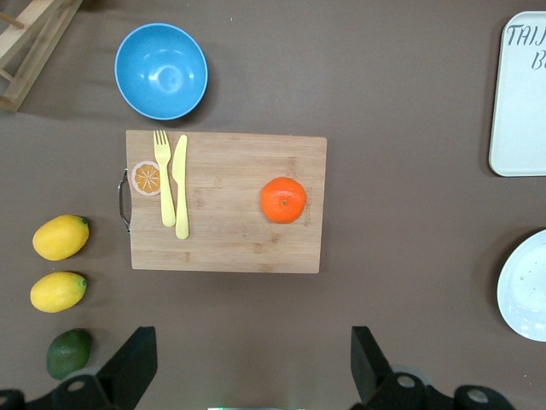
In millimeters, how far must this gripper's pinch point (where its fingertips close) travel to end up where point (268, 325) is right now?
474

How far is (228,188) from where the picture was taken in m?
0.55

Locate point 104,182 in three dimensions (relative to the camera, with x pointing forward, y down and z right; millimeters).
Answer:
(553, -44, -288)

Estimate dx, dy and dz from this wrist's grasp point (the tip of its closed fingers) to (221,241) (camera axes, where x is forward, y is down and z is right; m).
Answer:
(0.403, -0.006, -0.083)

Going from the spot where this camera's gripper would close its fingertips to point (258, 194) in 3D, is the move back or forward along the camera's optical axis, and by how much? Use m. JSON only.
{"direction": "forward", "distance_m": 0.392}

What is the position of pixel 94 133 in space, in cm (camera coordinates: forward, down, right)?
(53.9, -12.3, -29.8)

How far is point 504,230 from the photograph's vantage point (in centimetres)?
60.2

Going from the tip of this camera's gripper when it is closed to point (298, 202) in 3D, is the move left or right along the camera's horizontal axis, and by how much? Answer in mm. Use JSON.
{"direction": "right", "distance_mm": 44}

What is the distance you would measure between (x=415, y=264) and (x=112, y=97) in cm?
59.6

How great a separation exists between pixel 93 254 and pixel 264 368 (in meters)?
0.38

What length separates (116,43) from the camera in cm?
51.7

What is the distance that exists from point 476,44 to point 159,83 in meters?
0.52

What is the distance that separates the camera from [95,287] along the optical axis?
0.58 m

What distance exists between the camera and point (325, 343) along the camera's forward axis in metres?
0.62

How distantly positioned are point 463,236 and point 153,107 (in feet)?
1.90

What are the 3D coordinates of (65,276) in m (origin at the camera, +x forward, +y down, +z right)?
(0.544, 0.112, -0.349)

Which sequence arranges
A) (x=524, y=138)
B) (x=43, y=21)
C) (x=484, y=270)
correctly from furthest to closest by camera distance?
(x=484, y=270)
(x=524, y=138)
(x=43, y=21)

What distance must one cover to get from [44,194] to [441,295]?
2.391 ft

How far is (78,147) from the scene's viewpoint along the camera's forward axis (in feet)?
1.77

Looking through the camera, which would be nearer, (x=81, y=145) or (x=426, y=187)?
(x=81, y=145)

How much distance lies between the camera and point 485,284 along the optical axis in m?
0.62

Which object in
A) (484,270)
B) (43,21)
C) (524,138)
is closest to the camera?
(43,21)

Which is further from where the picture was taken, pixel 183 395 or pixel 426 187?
pixel 183 395

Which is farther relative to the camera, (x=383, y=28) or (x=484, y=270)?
(x=484, y=270)

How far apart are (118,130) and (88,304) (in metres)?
0.31

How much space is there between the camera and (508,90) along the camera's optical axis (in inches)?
21.79

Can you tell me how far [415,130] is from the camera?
56.3 centimetres
